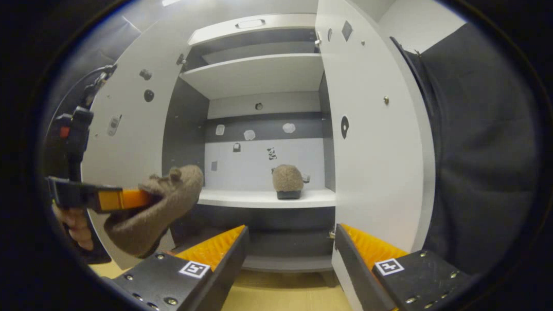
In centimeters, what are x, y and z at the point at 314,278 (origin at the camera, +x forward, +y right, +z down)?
(36.4, 10.5, 43.5)

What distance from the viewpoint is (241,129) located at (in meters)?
0.68

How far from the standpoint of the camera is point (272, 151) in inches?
25.64

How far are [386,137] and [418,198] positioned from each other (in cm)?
7.5

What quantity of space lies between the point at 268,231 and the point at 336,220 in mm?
342

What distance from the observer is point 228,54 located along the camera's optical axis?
564 millimetres

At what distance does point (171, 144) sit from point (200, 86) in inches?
11.49

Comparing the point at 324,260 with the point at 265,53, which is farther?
the point at 265,53

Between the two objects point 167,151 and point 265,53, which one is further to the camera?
point 265,53

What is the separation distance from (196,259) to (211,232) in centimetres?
55.9

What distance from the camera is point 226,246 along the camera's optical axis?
0.10m

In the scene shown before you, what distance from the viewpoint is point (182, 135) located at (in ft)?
1.72

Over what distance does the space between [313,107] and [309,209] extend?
46.2 centimetres

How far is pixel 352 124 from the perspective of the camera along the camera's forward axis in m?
0.22

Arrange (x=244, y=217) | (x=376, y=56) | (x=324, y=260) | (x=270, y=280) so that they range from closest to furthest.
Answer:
(x=376, y=56)
(x=324, y=260)
(x=270, y=280)
(x=244, y=217)

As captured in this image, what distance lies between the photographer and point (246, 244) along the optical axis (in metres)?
0.13

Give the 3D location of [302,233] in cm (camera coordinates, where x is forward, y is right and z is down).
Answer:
(52.6, 8.7, 31.7)

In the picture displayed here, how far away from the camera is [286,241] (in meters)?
0.47

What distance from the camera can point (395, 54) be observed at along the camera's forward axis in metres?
0.09

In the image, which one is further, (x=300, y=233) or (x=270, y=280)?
(x=300, y=233)

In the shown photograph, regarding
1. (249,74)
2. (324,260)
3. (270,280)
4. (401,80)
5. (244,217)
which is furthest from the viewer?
(244,217)

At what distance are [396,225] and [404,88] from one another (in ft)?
0.45

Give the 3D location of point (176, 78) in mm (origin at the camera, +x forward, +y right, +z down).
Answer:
(420, -344, -294)
